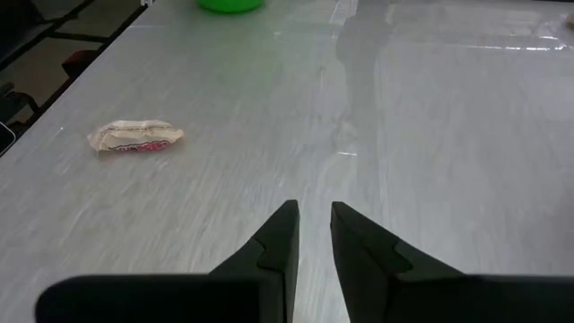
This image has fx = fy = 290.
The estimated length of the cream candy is 8 cm.
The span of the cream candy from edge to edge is 3 cm.
